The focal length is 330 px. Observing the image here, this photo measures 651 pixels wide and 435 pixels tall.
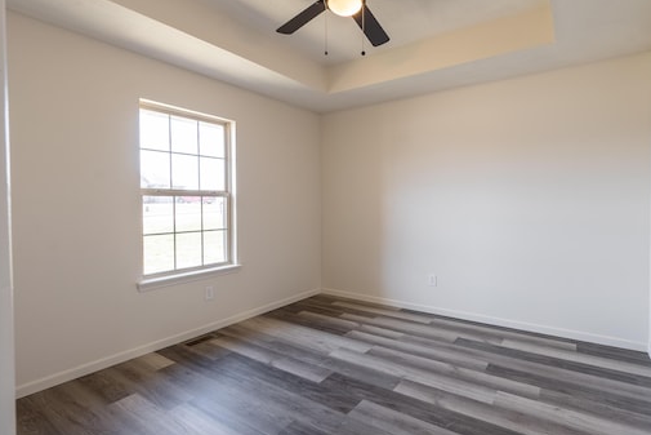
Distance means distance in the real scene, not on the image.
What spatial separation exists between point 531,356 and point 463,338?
1.79 ft

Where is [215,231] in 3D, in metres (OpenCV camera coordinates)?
(-1.07, 0.14, 3.43)

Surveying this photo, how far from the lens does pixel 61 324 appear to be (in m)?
2.42

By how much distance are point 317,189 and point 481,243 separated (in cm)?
216

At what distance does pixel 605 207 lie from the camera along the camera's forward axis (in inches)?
102

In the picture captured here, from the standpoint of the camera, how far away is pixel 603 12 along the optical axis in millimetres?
1952

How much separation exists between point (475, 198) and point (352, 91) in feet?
5.52

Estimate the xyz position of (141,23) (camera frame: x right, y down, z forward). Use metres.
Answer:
(-1.21, -1.29, 2.29)

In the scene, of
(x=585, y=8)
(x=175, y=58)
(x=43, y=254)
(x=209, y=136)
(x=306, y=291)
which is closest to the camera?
(x=585, y=8)

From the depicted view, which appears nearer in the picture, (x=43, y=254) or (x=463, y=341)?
(x=43, y=254)

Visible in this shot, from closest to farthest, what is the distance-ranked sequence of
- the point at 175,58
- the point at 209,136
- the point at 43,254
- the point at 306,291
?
the point at 43,254 → the point at 175,58 → the point at 209,136 → the point at 306,291

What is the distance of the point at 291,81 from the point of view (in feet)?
10.6

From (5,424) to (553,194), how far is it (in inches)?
135

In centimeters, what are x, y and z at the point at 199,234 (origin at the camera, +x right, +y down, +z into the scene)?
(-118, 15, 329)

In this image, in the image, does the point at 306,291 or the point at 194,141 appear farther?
the point at 306,291

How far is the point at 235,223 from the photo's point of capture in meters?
3.48

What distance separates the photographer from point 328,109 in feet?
13.6

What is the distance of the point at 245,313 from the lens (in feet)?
11.7

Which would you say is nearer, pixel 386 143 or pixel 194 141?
pixel 194 141

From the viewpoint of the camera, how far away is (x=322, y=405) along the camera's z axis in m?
2.04

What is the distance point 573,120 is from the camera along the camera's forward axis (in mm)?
2700

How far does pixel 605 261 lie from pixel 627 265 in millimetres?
142

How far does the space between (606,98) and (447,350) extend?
8.06 ft
